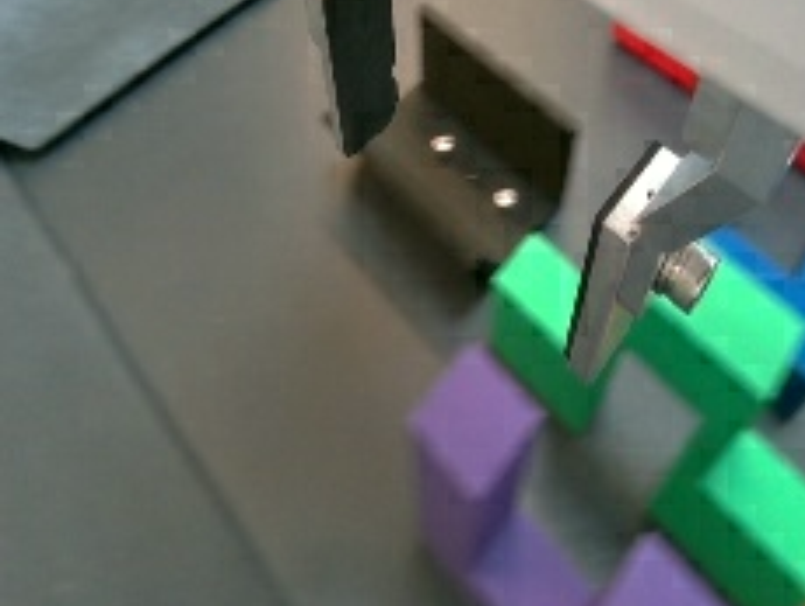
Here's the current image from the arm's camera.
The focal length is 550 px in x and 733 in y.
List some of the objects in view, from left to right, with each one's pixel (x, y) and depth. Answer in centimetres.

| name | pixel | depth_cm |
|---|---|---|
| purple block | [474, 432] | 17.1 |
| black metal bracket | [474, 152] | 34.6 |
| green block | [537, 288] | 25.8 |

